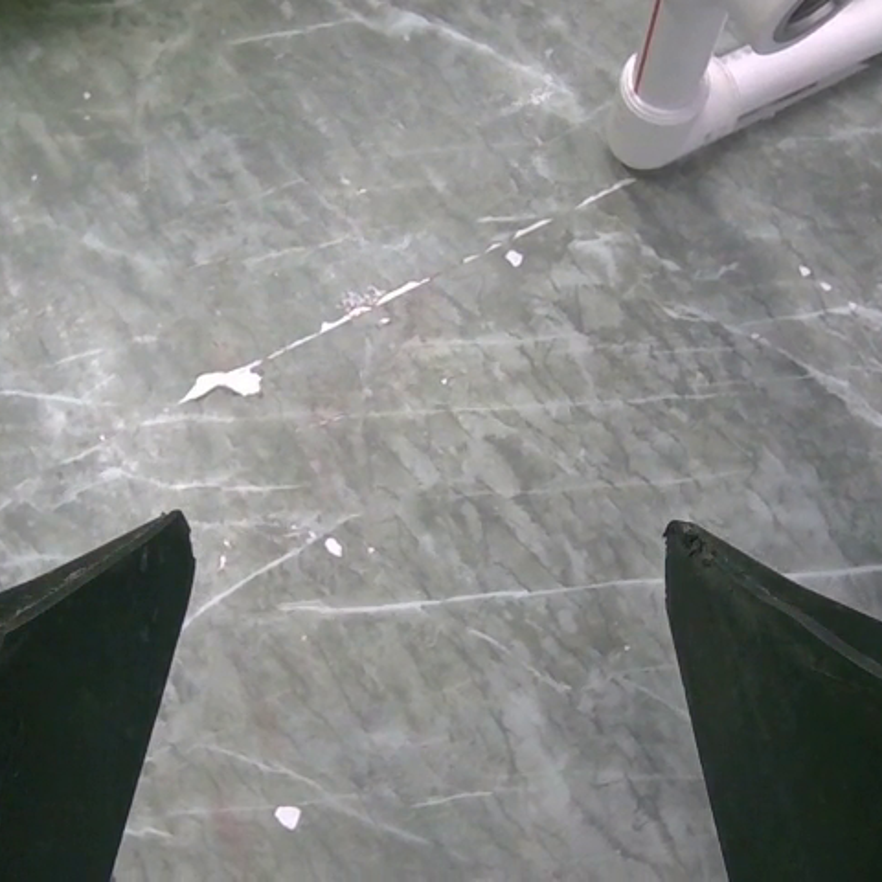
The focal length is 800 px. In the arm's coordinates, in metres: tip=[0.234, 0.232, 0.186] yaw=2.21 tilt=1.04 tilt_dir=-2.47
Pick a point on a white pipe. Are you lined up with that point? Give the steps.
White pipe: at (756, 83)
Where the gripper would land if lowered vertically: (463, 555)
Offset right in the image: about 0.118 m
Offset up in the image: about 0.187 m
Image right, in the arm's axes = (cos(yaw), sin(yaw)) = (cos(2.21), sin(2.21)) = (-0.597, 0.803)
Image up, in the arm's axes = (-sin(yaw), cos(yaw)) = (-0.803, -0.597)
Move = offset right * image right + offset up * image up = 0.118 * (-0.597, 0.803) + 0.187 * (-0.803, -0.597) = (-0.221, -0.017) m
Target = tip + move = (0.234, 0.232) + (-0.221, -0.017) = (0.013, 0.215) m
Distance to move = sqrt((-0.221)^2 + (-0.017)^2) = 0.222 m
Lined up (within 0.02 m)? 0.222 >= 0.02, so no
